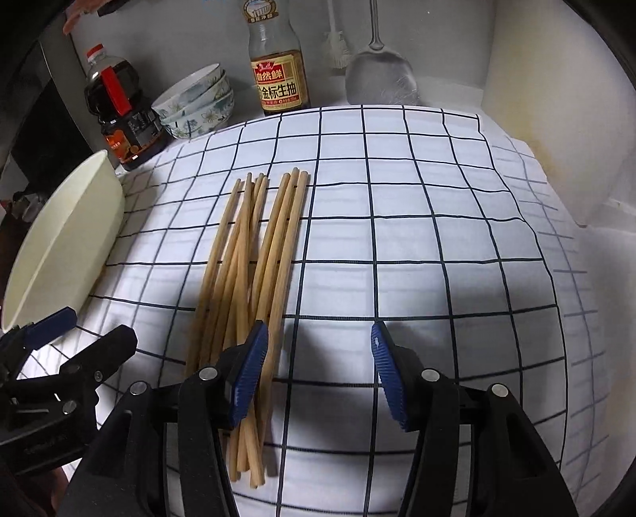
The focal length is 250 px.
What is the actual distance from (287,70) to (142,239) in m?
0.25

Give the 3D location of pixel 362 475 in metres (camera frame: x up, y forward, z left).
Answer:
(-0.107, 0.094, -0.023)

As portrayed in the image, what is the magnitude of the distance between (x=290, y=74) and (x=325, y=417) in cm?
33.4

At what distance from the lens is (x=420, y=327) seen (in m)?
0.13

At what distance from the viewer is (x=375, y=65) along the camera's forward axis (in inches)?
8.20

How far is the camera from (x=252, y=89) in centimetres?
30.4

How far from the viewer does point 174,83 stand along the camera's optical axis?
27.6cm

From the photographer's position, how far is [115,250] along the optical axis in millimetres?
205

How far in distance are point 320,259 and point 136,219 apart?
0.23 metres

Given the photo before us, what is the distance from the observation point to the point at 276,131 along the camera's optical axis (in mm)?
240

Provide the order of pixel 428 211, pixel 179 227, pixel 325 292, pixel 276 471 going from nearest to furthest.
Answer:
pixel 276 471 → pixel 325 292 → pixel 428 211 → pixel 179 227

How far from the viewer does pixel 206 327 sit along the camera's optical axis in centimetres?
14.5

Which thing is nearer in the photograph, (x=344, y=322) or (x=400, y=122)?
(x=344, y=322)

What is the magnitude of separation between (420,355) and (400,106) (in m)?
0.26

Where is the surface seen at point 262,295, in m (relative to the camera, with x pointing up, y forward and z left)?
(-0.015, 0.153, 0.036)

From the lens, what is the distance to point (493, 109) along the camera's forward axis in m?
0.25

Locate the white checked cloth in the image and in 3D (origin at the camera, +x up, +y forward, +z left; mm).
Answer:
[437,246], at (17, 157, -83)

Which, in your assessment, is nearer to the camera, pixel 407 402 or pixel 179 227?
pixel 407 402
